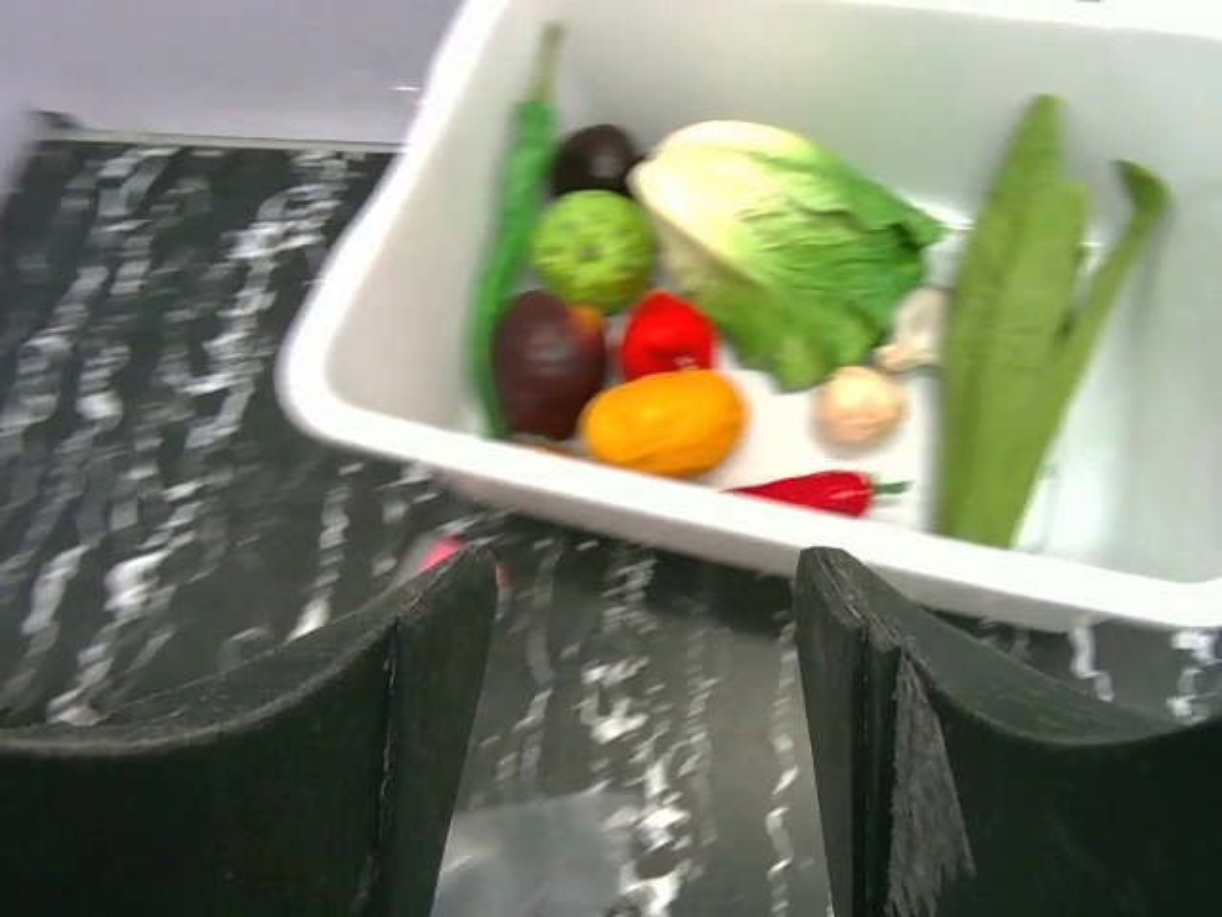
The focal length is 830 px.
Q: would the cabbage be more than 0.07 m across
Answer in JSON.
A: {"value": true}
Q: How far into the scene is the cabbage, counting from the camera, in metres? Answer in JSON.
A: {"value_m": 0.448}
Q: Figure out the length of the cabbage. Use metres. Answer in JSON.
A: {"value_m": 0.169}
